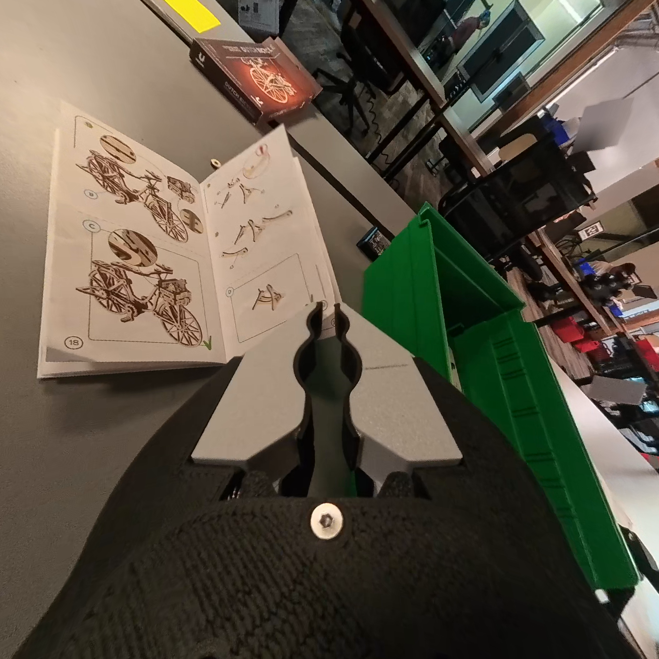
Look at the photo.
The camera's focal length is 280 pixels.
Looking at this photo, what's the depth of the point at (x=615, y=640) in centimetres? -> 4.1 cm
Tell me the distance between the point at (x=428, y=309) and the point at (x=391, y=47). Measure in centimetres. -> 242.8 cm
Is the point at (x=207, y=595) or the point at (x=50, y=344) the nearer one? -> the point at (x=207, y=595)
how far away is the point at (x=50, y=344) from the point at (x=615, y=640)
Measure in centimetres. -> 18.4 cm
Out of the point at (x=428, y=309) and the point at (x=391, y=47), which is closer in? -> the point at (x=428, y=309)
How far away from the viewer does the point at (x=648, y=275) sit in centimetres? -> 479.8 cm
